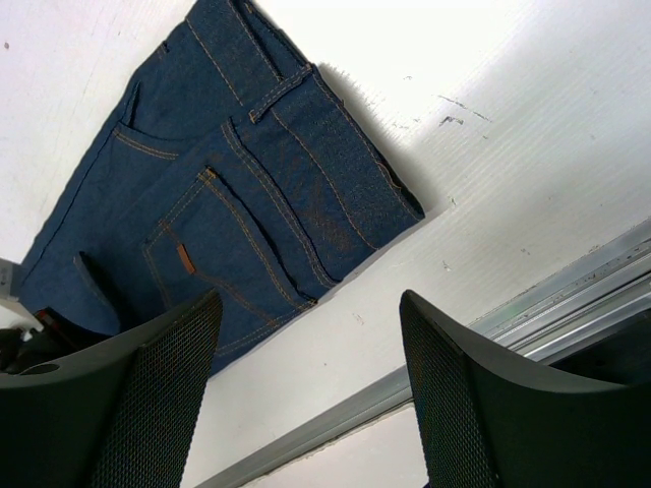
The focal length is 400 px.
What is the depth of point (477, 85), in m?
0.247
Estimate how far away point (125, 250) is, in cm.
41.6
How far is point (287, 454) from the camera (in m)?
0.467
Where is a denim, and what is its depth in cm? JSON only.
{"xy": [229, 177], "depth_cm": 32.9}
